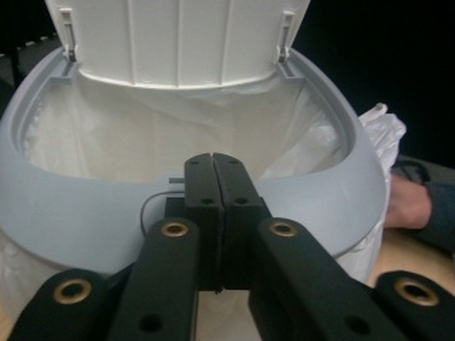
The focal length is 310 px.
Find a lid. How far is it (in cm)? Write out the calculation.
Location: (165, 44)
Edge pixels: (63, 44), (290, 44)
Size in the image = 290 - 63 = 227 px
Real size ≈ 15.4 cm
Depth = focal length · real size / size in the image = 310 · 15.4 / 227 = 21.0 cm
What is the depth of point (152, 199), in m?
0.113
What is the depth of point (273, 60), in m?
0.221
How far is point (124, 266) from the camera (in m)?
0.097
